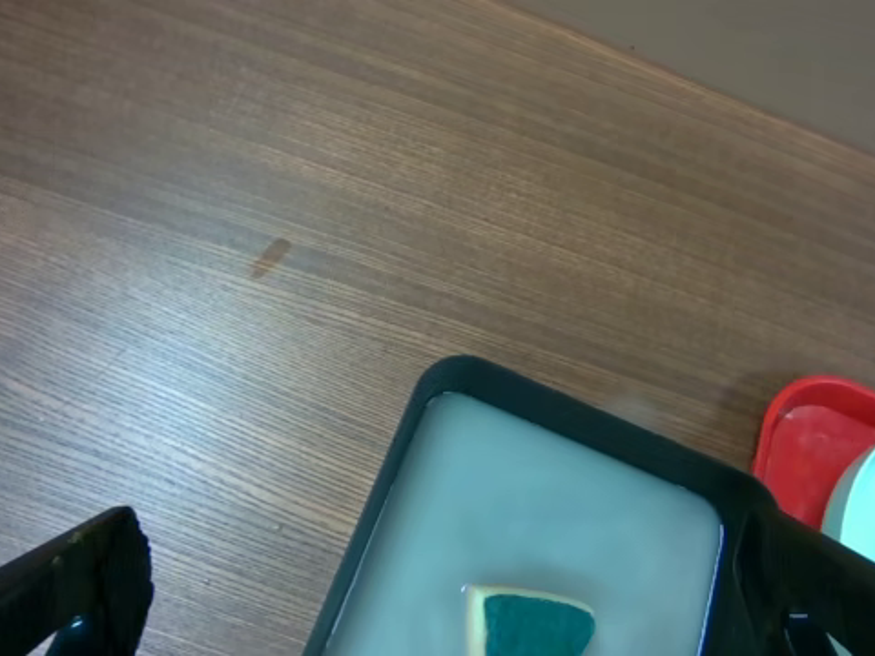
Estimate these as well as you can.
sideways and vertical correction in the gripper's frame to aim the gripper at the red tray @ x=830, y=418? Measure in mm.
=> Go 227 mm right and 126 mm down.
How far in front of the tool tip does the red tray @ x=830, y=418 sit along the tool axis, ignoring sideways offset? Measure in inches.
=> 8.5 in in the pointing direction.
